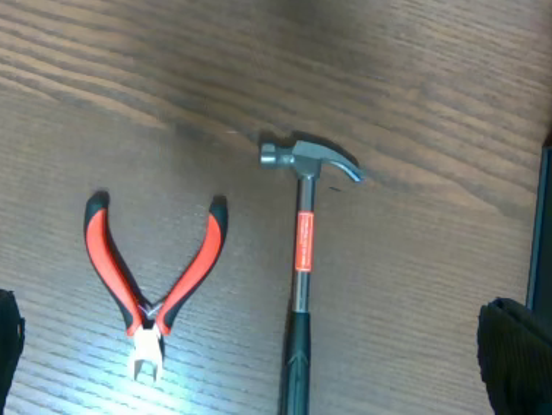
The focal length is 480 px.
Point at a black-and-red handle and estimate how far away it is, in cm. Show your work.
Pixel: (196, 273)
Edge pixels: (164, 335), (226, 207)
Size in pixels = √((226 − 164)² + (335 − 207)²) = 142 px
Real size ≈ 8.2 cm
Depth = focal length × real size ÷ size in pixels = 480 × 8.2 ÷ 142 = 27.7 cm
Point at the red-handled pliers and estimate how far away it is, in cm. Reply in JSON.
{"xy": [148, 317], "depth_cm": 27.6}
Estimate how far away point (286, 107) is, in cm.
31.2
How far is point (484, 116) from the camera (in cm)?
32.4
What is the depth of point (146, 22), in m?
0.31
